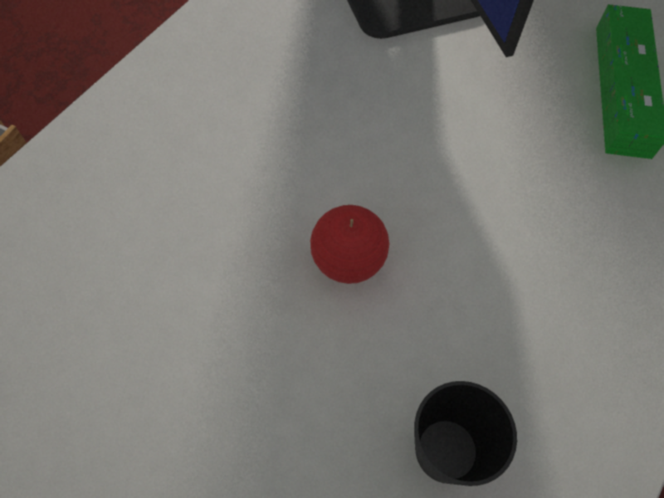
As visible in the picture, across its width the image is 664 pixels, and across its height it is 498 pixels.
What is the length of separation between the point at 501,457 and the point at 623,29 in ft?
1.706

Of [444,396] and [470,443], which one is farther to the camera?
[470,443]

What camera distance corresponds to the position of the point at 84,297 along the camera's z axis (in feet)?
1.946

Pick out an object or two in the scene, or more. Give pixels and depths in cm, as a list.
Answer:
- box (630, 82): 68.1 cm

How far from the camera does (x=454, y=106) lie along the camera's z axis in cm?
70.9

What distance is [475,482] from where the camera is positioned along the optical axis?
1.468 ft

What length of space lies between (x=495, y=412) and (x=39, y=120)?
1.540 metres

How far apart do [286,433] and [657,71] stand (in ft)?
1.810

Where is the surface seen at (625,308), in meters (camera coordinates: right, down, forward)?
(0.280, 0.057, 0.598)

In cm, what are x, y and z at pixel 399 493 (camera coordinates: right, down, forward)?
(5.6, 20.2, 51.7)

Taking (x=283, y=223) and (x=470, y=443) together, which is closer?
(x=470, y=443)

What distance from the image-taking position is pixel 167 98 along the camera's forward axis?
0.707 meters

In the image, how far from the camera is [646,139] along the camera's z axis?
2.138 ft

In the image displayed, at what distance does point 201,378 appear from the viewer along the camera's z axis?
55.9cm

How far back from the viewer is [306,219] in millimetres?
637

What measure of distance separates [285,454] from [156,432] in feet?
0.369

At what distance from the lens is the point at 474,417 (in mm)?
515

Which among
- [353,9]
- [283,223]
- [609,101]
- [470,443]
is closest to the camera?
[470,443]
